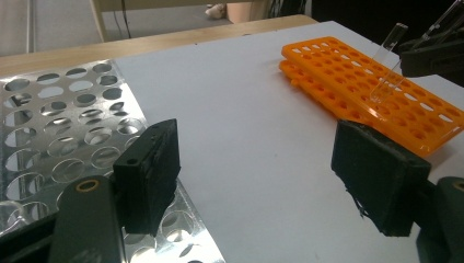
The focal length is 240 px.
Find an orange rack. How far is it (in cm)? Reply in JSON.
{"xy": [327, 68], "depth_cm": 34.5}
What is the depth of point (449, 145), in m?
0.328
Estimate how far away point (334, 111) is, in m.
0.329
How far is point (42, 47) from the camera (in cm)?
157.5
